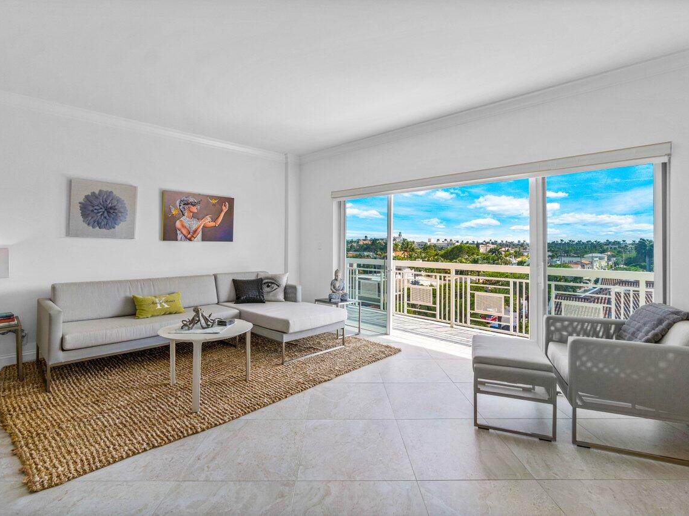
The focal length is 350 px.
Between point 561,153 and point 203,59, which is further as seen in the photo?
point 561,153

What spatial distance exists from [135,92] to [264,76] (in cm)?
132

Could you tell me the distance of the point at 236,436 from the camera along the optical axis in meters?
2.18

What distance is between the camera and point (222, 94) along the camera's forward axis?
129 inches

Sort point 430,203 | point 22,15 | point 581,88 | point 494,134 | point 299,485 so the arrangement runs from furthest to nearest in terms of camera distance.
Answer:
point 430,203, point 494,134, point 581,88, point 22,15, point 299,485

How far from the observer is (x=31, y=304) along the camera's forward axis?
347cm

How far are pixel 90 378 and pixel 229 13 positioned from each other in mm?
3169

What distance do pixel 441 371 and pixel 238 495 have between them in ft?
7.40

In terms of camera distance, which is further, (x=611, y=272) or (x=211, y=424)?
(x=611, y=272)

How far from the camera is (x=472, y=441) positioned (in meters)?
2.16

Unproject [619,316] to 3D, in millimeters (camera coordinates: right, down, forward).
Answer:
(2474, 527, 3125)

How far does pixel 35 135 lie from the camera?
344 cm

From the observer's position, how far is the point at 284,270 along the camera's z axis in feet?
18.5

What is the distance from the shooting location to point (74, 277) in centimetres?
375

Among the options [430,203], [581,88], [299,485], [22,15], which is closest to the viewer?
[299,485]

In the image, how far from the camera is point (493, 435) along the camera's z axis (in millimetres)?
2224

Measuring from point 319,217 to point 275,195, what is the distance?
2.61 feet

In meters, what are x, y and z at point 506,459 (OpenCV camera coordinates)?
(0.92, 1.14, 1.97)

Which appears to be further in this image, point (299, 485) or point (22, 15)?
point (22, 15)

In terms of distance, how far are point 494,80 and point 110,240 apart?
14.1ft

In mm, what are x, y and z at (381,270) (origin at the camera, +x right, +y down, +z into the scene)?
(511, 173, 4807)

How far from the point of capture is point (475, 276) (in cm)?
516

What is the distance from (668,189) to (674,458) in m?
1.97
